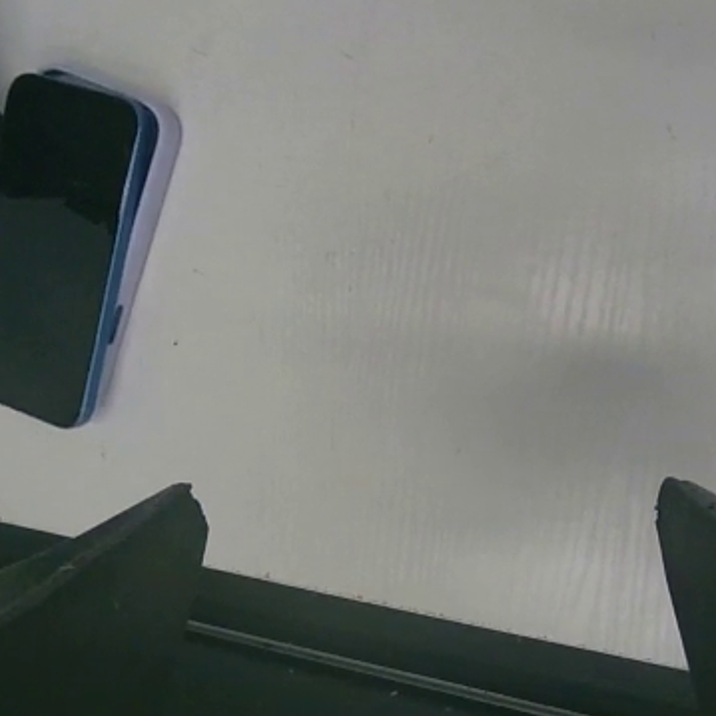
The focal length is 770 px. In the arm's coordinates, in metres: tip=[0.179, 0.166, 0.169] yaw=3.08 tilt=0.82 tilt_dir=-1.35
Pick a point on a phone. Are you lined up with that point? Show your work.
Phone: pixel (86, 154)
Going straight down, the gripper lands at: (551, 407)
Error right in the image ≈ -0.201 m
Error up in the image ≈ 0.107 m
Image right, in the arm's axes = (cos(yaw), sin(yaw)) = (cos(3.08), sin(3.08)) = (-0.998, 0.062)
Image up, in the arm's axes = (-sin(yaw), cos(yaw)) = (-0.062, -0.998)
Move = error right × image right + error up × image up = -0.201 × (-0.998, 0.062) + 0.107 × (-0.062, -0.998) = (0.194, -0.119) m
Target = tip + move = (0.179, 0.166) + (0.194, -0.119) = (0.373, 0.047) m
Distance to move = √(0.194² + (-0.119)²) = 0.228 m
Lined up (within 0.02 m)? 0.228 ≥ 0.02, so no
